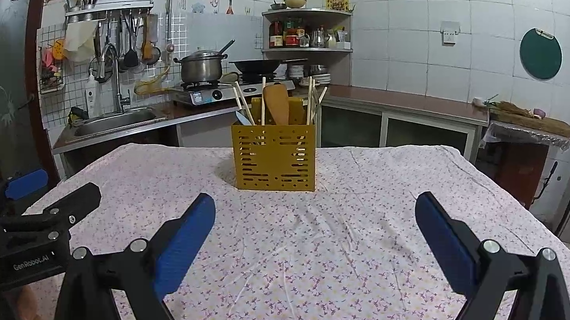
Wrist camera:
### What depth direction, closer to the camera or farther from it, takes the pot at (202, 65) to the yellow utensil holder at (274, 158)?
closer

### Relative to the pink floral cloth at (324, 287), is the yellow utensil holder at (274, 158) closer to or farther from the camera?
farther

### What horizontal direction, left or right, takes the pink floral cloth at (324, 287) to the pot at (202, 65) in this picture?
left

